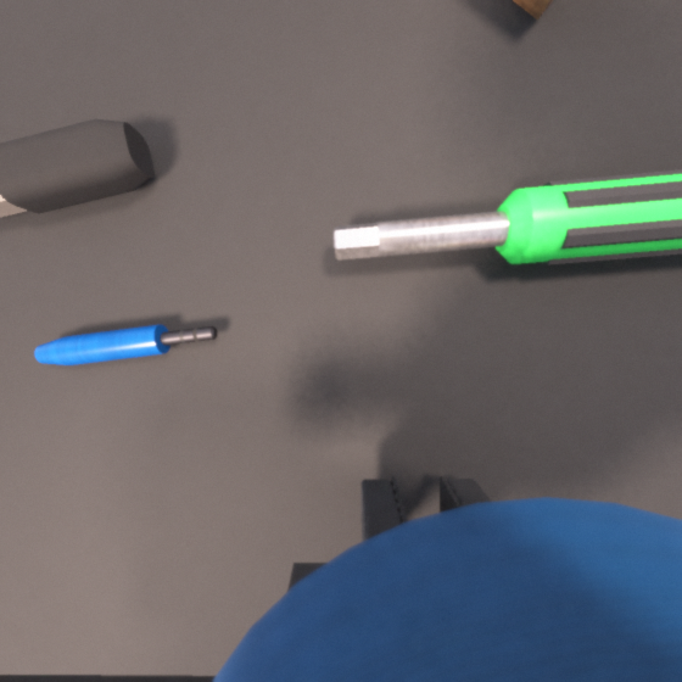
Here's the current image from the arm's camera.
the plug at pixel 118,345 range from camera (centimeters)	8
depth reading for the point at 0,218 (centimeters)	9
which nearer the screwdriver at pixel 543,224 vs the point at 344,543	screwdriver at pixel 543,224
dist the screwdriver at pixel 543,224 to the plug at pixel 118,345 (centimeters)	10
